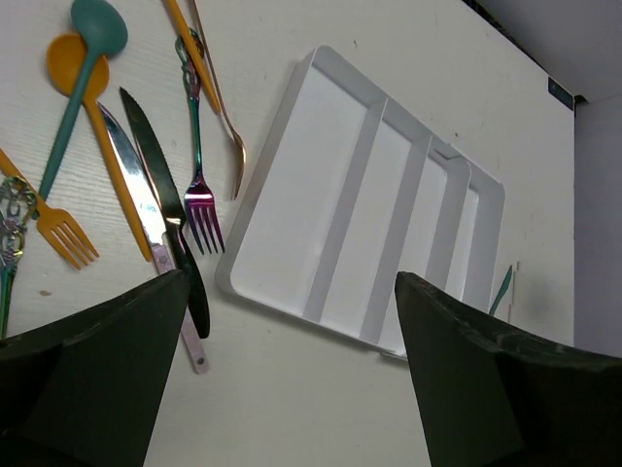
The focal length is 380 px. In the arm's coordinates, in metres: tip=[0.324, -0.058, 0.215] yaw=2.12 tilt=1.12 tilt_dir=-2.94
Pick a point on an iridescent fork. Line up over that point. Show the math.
Iridescent fork: at (199, 195)
Where the gripper would land: (157, 282)
Offset right in the picture ~ 0.032 m
Offset up in the picture ~ 0.077 m
Picture right, in the arm's axes = (cos(yaw), sin(yaw)) = (cos(2.12), sin(2.12)) = (-0.522, 0.853)
Picture up, in the arm's axes = (-sin(yaw), cos(yaw)) = (-0.853, -0.522)
Move = offset right * picture right + offset up * picture up = 0.032 * (-0.522, 0.853) + 0.077 * (-0.853, -0.522) = (-0.082, -0.013) m
Goal = tip + move = (0.324, -0.058) + (-0.082, -0.013) = (0.242, -0.071) m
Length of the move = sqrt((-0.082)**2 + (-0.013)**2) = 0.083 m
Lined up to begin with (within 0.02 m)? 0.083 >= 0.02, so no
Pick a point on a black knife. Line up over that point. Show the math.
Black knife: at (166, 195)
Where the gripper would land: (157, 282)
Offset right in the picture ~ 0.004 m
Offset up in the picture ~ 0.073 m
Picture right, in the arm's axes = (cos(yaw), sin(yaw)) = (cos(2.12), sin(2.12)) = (-0.522, 0.853)
Picture up, in the arm's axes = (-sin(yaw), cos(yaw)) = (-0.853, -0.522)
Move = offset right * picture right + offset up * picture up = 0.004 * (-0.522, 0.853) + 0.073 * (-0.853, -0.522) = (-0.064, -0.035) m
Goal = tip + move = (0.324, -0.058) + (-0.064, -0.035) = (0.260, -0.093) m
Length of the move = sqrt((-0.064)**2 + (-0.035)**2) = 0.073 m
Lined up to begin with (within 0.02 m)? 0.073 >= 0.02, so no
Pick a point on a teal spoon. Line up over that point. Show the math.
Teal spoon: at (92, 29)
Where the gripper would land: (157, 282)
Offset right in the picture ~ -0.062 m
Offset up in the picture ~ 0.187 m
Picture right, in the arm's axes = (cos(yaw), sin(yaw)) = (cos(2.12), sin(2.12)) = (-0.522, 0.853)
Picture up, in the arm's axes = (-sin(yaw), cos(yaw)) = (-0.853, -0.522)
Move = offset right * picture right + offset up * picture up = -0.062 * (-0.522, 0.853) + 0.187 * (-0.853, -0.522) = (-0.127, -0.150) m
Goal = tip + move = (0.324, -0.058) + (-0.127, -0.150) = (0.197, -0.208) m
Length of the move = sqrt((-0.127)**2 + (-0.150)**2) = 0.197 m
Lined up to begin with (within 0.02 m)? 0.197 >= 0.02, so no
